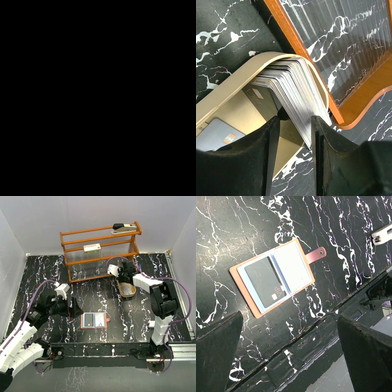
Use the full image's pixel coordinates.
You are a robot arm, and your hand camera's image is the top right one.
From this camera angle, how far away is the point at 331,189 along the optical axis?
0.071m

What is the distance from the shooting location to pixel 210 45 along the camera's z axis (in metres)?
0.140

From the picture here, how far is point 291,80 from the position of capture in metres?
0.124

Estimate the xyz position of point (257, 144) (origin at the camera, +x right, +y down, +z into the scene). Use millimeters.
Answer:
(-18, 23, 82)

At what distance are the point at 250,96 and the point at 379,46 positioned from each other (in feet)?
0.763

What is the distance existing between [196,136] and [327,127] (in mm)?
122

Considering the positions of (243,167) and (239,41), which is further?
(239,41)

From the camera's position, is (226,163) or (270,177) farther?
(270,177)

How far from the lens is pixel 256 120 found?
0.597 feet

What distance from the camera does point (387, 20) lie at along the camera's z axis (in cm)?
25.3

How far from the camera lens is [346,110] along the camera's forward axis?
245 mm

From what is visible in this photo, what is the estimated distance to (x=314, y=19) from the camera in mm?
184

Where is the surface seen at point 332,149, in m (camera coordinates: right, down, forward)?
(0.015, 0.021, 0.064)

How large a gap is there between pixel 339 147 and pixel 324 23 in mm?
167

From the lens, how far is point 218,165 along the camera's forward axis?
48 mm

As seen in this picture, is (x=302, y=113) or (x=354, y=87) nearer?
(x=302, y=113)

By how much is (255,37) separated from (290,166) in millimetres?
187
